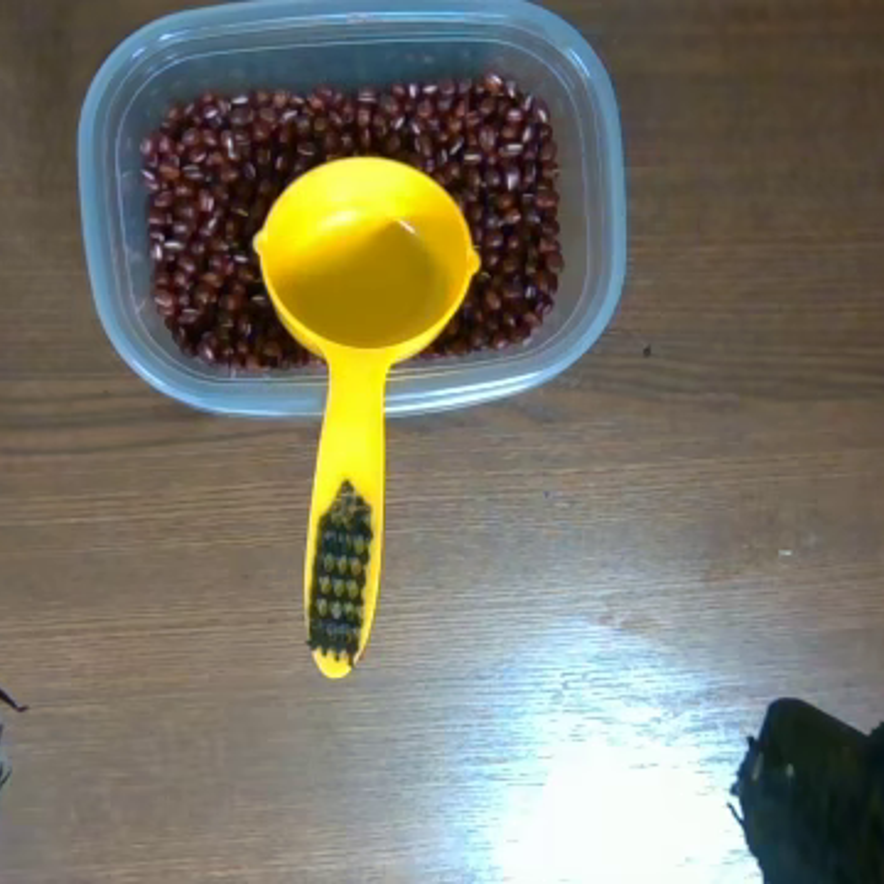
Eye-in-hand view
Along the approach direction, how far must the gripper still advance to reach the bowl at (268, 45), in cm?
19.0 centimetres

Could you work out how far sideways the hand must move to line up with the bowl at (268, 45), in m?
0.034 metres left

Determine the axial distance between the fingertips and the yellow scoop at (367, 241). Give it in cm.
18.1 centimetres

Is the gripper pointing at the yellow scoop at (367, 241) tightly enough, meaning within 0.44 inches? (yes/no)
no

